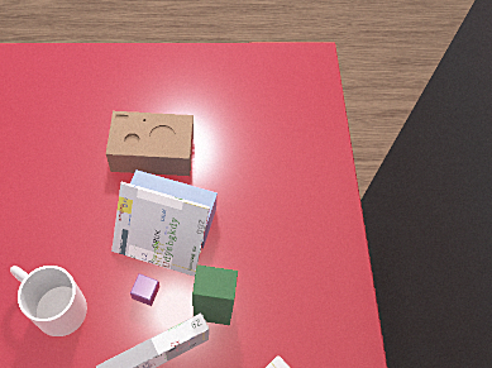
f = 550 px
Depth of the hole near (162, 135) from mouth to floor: 0.3 cm
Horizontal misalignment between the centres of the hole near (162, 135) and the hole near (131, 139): 4.4 cm
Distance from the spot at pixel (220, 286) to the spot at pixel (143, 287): 13.2 cm
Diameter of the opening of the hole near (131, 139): 2.2 cm
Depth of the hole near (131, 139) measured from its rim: 0.6 cm
